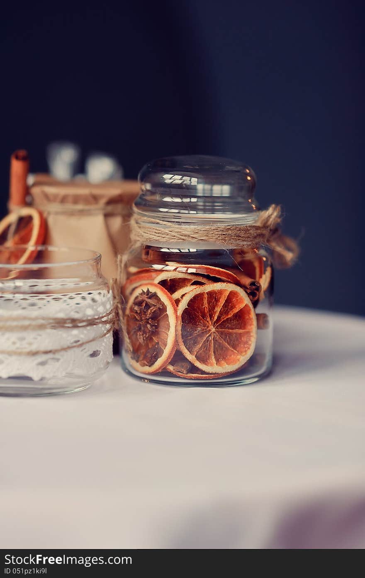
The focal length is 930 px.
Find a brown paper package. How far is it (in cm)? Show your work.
Position in the image: (87, 215)
Endpoints: (30, 187), (129, 236)
Apparent size = √((129 - 30)² + (236 - 187)²) = 110 px
Real size ≈ 8.6 cm
Distance = focal length · real size / apparent size = 930 · 8.6 / 110 = 72.7 cm
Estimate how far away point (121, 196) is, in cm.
73.0
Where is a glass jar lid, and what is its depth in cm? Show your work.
Position in the image: (197, 191)
Endpoints: (141, 188), (253, 192)
Apparent size = √((253 - 141)² + (192 - 188)²) = 112 px
Real size ≈ 8.0 cm
Distance = focal length · real size / apparent size = 930 · 8.0 / 112 = 66.4 cm
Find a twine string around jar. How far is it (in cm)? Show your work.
Position in the image: (222, 234)
Endpoints: (131, 228), (297, 244)
Apparent size = √((297 - 131)² + (244 - 228)²) = 167 px
Real size ≈ 11.9 cm
Distance = focal length · real size / apparent size = 930 · 11.9 / 167 = 66.3 cm
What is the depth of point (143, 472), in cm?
53.0
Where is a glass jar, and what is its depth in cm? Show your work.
Position in the image: (195, 277)
Endpoints: (194, 155), (199, 384)
Apparent size = √((199 - 194)² + (384 - 155)²) = 229 px
Real size ≈ 16.0 cm
Distance = focal length · real size / apparent size = 930 · 16.0 / 229 = 65.0 cm
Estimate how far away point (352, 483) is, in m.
0.530
